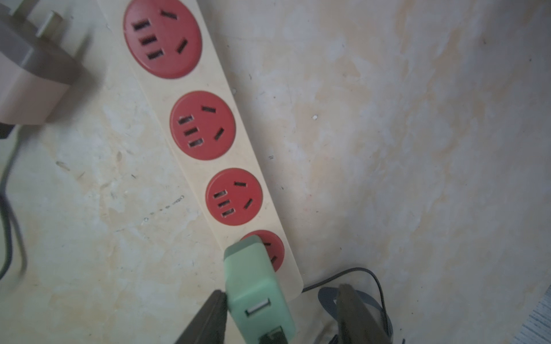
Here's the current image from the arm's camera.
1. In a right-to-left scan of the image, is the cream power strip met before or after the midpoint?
after
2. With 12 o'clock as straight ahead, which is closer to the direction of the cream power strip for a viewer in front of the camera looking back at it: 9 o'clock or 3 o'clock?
3 o'clock
